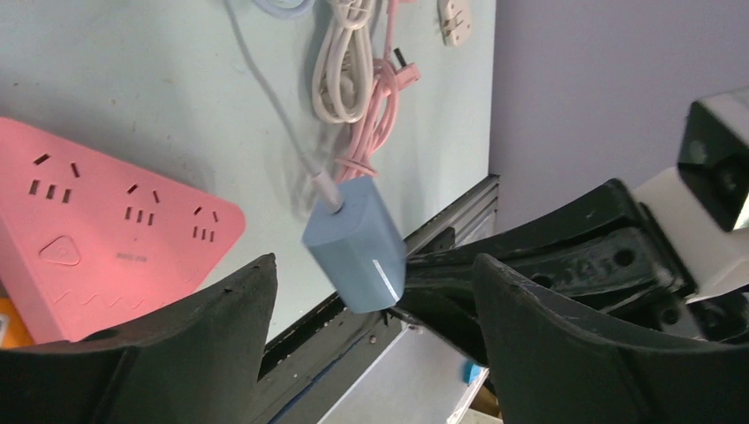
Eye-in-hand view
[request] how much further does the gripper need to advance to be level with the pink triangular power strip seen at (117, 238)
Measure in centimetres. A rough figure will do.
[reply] Looks like 4 cm.
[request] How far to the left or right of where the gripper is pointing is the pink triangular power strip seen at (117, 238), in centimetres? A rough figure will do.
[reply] I'd say 14 cm left.
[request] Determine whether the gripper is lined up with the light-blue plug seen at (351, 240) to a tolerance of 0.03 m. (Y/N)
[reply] Y.
